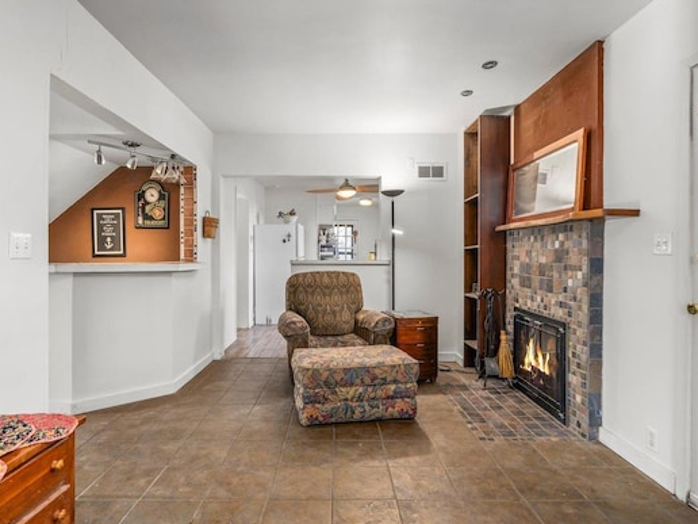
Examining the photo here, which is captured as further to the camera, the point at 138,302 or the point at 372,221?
the point at 372,221

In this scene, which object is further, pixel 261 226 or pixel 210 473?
pixel 261 226

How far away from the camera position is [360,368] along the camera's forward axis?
2.79 m

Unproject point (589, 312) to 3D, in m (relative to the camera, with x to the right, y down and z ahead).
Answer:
(1.50, 0.31, 2.57)

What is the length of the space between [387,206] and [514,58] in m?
2.15

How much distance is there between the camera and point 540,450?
247 cm

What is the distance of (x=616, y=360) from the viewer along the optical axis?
96.5 inches

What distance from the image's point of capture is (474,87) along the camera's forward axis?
10.8 feet

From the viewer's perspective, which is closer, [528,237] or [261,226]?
[528,237]

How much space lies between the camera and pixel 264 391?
3.50 metres

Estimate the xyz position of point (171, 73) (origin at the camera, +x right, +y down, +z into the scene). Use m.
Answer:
(-1.35, -1.42, 3.02)

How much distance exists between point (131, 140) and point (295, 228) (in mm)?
3922

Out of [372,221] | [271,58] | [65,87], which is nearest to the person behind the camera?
[65,87]

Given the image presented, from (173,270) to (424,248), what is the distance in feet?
8.80

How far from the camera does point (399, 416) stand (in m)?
2.86

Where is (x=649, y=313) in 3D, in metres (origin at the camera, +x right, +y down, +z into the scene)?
(1.61, 0.27, 2.19)

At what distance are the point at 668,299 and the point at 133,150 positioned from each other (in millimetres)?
3999

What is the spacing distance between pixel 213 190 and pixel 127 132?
5.15 ft

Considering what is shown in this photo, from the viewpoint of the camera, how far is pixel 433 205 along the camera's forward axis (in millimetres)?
4659

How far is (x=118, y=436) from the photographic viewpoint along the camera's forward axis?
262 cm

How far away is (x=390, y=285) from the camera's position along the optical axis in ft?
15.5

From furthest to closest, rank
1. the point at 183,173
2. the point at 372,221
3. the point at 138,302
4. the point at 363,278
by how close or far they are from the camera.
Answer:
1. the point at 372,221
2. the point at 363,278
3. the point at 183,173
4. the point at 138,302

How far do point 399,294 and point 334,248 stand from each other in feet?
14.6
